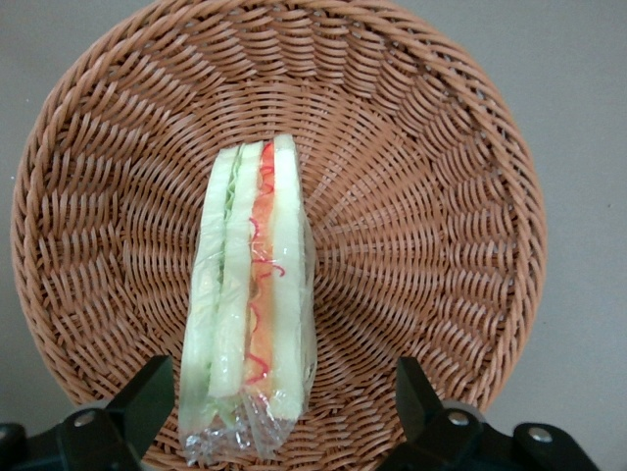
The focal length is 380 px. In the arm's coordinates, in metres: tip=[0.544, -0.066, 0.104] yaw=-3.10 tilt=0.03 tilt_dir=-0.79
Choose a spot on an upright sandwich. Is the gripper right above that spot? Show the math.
Upright sandwich: pixel (253, 305)
Going straight down, the gripper lands at: (287, 362)
Gap right in the image ≈ -0.014 m
Gap up in the image ≈ 0.025 m
Image right, in the arm's axes = (cos(yaw), sin(yaw)) = (cos(-3.10), sin(-3.10)) = (-0.999, -0.042)
Image up, in the arm's axes = (-sin(yaw), cos(yaw)) = (0.042, -0.999)
Move = gap right × image right + gap up × image up = -0.014 × (-0.999, -0.042) + 0.025 × (0.042, -0.999) = (0.015, -0.024) m
Goal = tip + move = (0.544, -0.066) + (0.015, -0.024) = (0.559, -0.090) m
Length of the move = √(0.015² + (-0.024)²) = 0.028 m
Lined up (within 0.02 m)? 0.028 ≥ 0.02, so no
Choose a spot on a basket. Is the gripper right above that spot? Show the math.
Basket: pixel (431, 227)
Going straight down, the gripper lands at: (287, 362)
Gap right in the image ≈ 0.085 m
Gap up in the image ≈ 0.049 m
Image right, in the arm's axes = (cos(yaw), sin(yaw)) = (cos(-3.10), sin(-3.10)) = (-0.999, -0.042)
Image up, in the arm's axes = (-sin(yaw), cos(yaw)) = (0.042, -0.999)
Move = gap right × image right + gap up × image up = 0.085 × (-0.999, -0.042) + 0.049 × (0.042, -0.999) = (-0.083, -0.053) m
Goal = tip + move = (0.544, -0.066) + (-0.083, -0.053) = (0.461, -0.119) m
Length of the move = √((-0.083)² + (-0.053)²) = 0.098 m
Lined up (within 0.02 m)? 0.098 ≥ 0.02, so no
